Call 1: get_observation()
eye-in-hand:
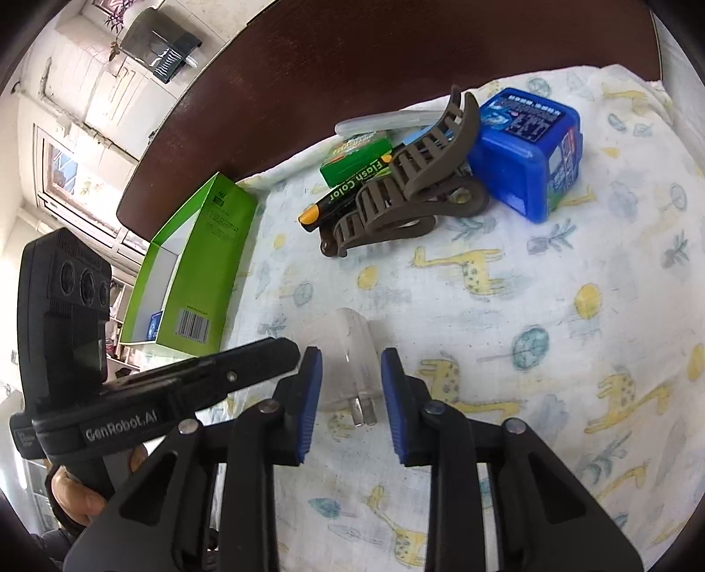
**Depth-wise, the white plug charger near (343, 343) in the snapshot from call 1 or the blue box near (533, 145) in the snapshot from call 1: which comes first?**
The blue box

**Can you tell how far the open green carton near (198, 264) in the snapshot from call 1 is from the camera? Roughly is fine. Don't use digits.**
Nine inches

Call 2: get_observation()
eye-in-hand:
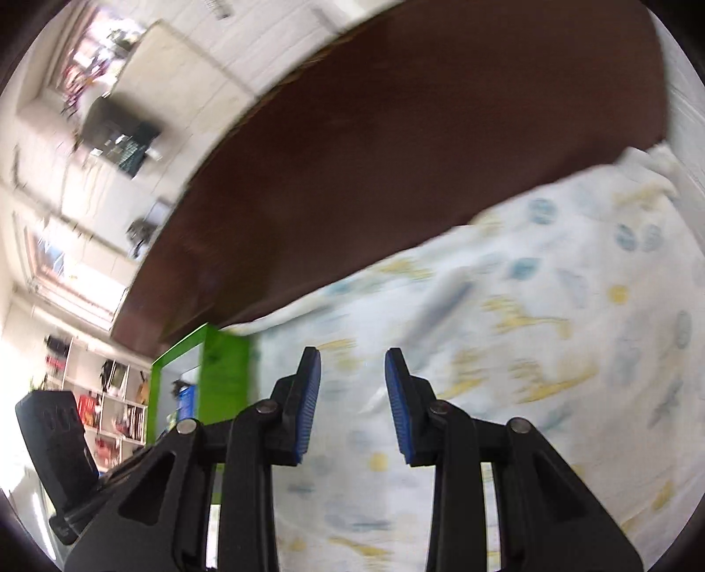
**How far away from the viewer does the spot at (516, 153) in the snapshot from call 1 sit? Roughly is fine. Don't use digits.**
Four inches

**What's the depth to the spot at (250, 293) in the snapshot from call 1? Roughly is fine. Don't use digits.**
Nine inches

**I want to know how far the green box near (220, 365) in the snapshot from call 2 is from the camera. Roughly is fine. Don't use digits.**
Ten inches

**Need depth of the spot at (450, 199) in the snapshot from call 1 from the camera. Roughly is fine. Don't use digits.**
Six inches

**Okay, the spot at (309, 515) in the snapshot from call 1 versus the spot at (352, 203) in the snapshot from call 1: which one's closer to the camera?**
The spot at (309, 515) in the snapshot from call 1

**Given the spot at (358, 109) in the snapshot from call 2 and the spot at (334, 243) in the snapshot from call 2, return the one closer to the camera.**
The spot at (358, 109) in the snapshot from call 2

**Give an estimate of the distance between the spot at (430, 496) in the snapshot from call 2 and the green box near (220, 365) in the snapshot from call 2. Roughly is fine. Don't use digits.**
Nine inches

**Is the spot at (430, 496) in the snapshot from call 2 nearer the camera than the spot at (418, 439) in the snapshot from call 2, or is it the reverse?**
The spot at (418, 439) in the snapshot from call 2

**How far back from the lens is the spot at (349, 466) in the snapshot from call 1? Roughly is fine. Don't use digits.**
Five inches

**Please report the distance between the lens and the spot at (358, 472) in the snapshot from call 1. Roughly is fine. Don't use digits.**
Five inches

